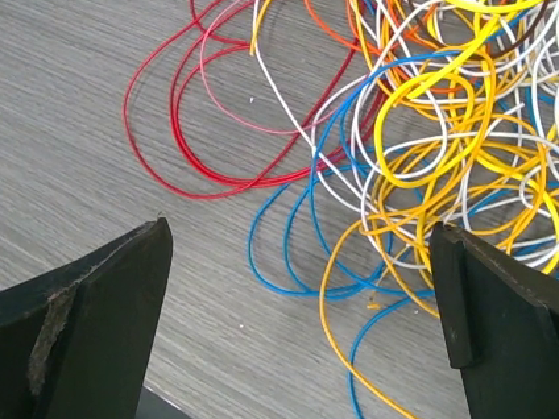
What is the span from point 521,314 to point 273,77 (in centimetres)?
22.1

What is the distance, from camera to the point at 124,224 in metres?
0.311

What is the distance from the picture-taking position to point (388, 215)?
0.240 m

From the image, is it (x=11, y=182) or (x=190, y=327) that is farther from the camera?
(x=11, y=182)

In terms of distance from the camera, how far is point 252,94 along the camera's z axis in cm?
29.0

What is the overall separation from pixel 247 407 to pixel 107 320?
0.190m

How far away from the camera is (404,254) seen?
25.5 cm

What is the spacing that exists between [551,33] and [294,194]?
151mm

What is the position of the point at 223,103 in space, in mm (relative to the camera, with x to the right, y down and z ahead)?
(-32, -61, 295)

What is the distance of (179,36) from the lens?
0.308 meters

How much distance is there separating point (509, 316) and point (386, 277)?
162 millimetres

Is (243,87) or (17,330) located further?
(243,87)

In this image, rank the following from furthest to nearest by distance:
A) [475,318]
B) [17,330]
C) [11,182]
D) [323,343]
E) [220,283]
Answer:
[11,182] > [220,283] > [323,343] > [475,318] > [17,330]

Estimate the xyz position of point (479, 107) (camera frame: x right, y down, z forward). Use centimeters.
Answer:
(9.5, -4.8, 23.6)

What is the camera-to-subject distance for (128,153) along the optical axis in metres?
0.314

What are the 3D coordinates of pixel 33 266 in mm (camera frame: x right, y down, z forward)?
(-152, 35, 330)

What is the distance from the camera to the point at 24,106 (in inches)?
13.46

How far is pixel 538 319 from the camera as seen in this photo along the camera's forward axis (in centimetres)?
8.4

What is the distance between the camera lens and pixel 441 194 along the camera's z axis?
0.235 metres

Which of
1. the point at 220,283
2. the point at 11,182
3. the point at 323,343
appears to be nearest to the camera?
the point at 323,343

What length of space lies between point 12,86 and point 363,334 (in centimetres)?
27.6

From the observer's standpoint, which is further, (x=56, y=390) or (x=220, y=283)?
(x=220, y=283)

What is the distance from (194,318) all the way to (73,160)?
126 mm
